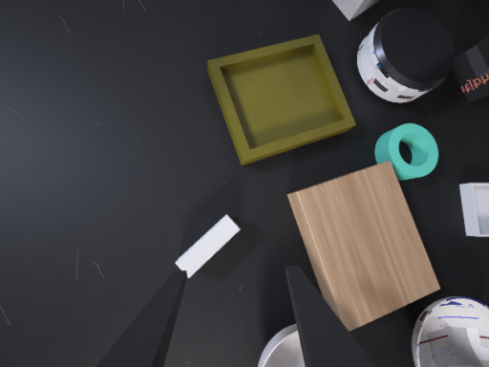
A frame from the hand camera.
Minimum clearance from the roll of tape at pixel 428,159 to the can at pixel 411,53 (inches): 1.1
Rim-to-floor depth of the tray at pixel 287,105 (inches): 0.4
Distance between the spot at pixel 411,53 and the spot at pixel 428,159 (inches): 4.0
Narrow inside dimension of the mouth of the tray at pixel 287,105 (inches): 3.1
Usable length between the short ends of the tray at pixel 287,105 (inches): 3.8
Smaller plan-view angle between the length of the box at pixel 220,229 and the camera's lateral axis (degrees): 43
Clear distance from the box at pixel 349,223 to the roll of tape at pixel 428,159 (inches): 0.3
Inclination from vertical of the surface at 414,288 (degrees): 90
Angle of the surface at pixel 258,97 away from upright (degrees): 90
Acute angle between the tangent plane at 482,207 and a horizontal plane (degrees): 0
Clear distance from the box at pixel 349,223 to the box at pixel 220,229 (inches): 2.1
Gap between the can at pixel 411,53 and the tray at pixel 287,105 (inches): 1.4
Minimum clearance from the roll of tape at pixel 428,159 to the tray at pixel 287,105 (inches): 1.4
